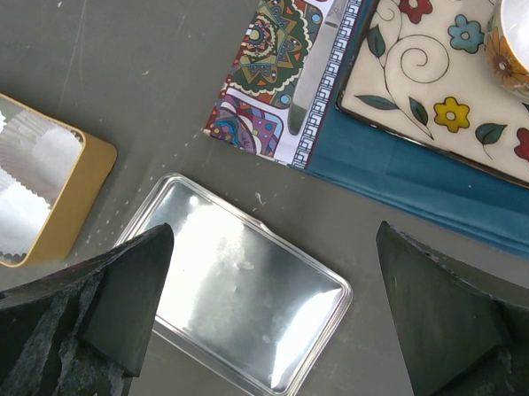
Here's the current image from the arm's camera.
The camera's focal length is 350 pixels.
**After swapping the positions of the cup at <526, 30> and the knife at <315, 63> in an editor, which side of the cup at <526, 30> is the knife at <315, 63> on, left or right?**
right

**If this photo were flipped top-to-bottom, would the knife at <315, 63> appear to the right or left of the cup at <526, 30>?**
left

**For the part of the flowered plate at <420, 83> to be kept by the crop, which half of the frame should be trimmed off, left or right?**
left

